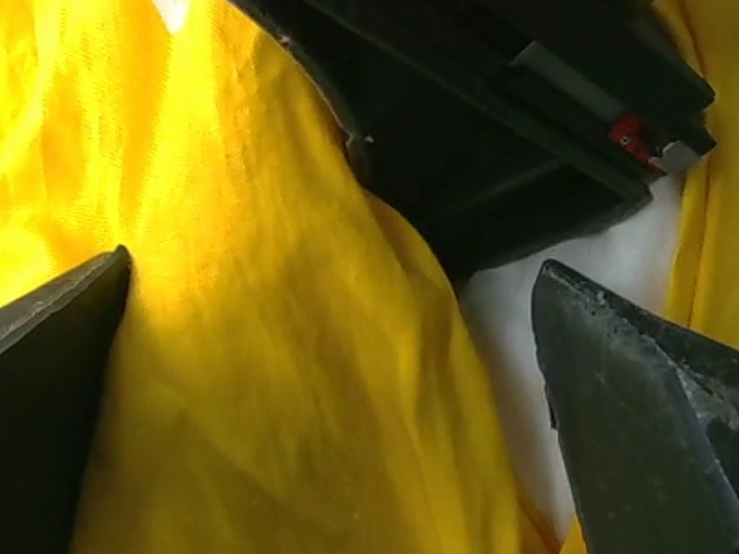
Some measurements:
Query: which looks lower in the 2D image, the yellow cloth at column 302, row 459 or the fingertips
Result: The yellow cloth at column 302, row 459
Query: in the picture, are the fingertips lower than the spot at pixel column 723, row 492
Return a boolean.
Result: False
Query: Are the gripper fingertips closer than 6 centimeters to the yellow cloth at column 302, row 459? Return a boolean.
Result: True
